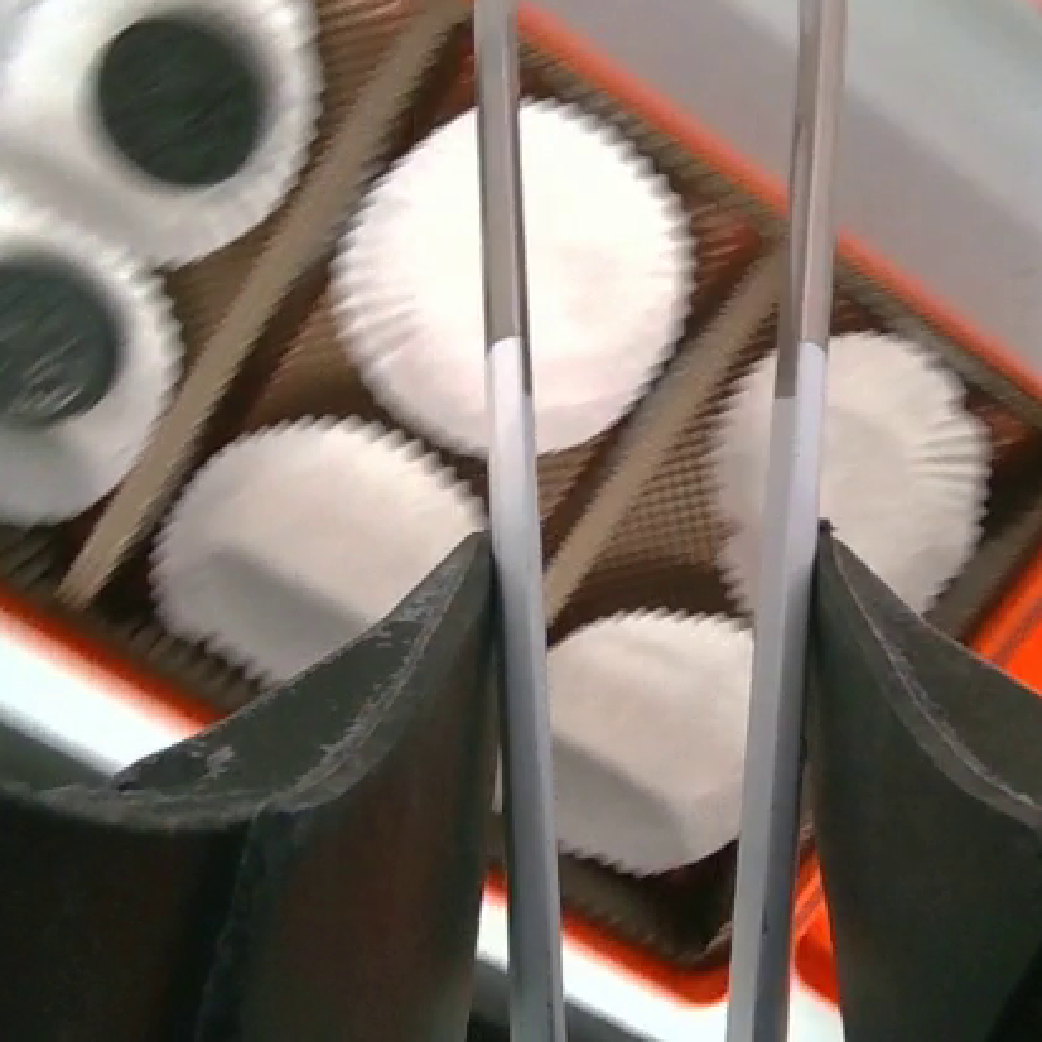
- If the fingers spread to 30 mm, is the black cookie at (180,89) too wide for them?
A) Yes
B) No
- A
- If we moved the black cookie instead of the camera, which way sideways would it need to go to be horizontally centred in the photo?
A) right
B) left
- A
